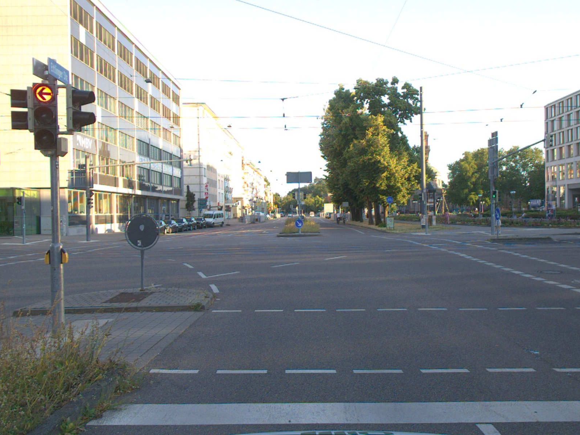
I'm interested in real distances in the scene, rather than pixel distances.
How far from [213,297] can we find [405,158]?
51.7 metres

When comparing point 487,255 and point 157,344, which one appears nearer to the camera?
point 157,344

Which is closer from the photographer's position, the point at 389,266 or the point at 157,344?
the point at 157,344

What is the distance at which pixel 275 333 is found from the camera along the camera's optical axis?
7.96 m

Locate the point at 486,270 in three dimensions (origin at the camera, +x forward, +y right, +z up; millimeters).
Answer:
(15701, 5334, -1366)

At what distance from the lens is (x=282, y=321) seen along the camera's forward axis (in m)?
8.87

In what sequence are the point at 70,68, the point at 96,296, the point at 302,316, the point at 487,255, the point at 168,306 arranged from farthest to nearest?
the point at 487,255 > the point at 96,296 > the point at 168,306 > the point at 302,316 > the point at 70,68

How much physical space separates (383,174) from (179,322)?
4872cm

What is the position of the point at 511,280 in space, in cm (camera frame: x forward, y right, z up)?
(1377, 529, -142)

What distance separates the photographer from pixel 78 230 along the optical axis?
5676 cm

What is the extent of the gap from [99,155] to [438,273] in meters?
51.8

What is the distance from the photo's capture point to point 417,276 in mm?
14682

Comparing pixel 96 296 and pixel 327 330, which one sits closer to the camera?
pixel 327 330

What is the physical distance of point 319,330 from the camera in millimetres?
8017

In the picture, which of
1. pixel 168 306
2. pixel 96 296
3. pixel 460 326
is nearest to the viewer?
pixel 460 326

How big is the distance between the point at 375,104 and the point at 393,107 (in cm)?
221

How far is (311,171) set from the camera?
151ft

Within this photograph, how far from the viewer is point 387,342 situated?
7.33 meters

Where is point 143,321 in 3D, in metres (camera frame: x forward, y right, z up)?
(8.93, -2.21, -1.49)

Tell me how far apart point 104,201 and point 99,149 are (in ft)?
19.9

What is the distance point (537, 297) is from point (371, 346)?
5416 millimetres

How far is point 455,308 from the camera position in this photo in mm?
9963

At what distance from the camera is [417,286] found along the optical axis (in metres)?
12.8
